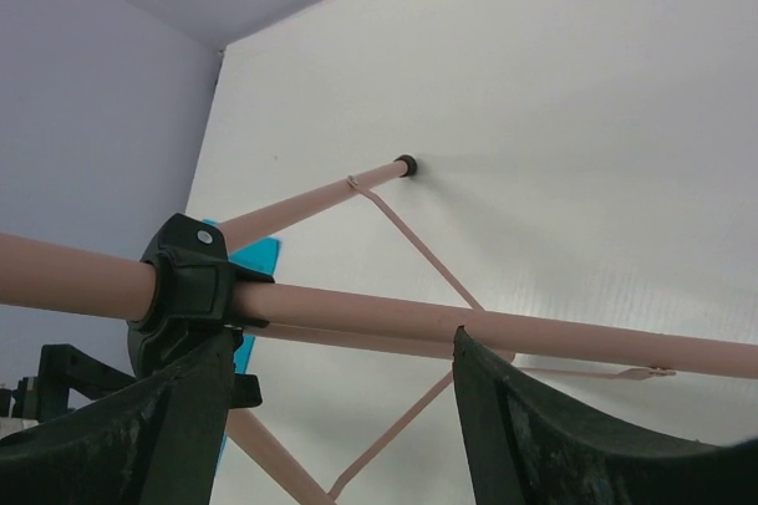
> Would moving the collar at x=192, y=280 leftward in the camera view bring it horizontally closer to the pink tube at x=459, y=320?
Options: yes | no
no
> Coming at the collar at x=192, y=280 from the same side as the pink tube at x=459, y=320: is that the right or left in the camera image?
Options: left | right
right
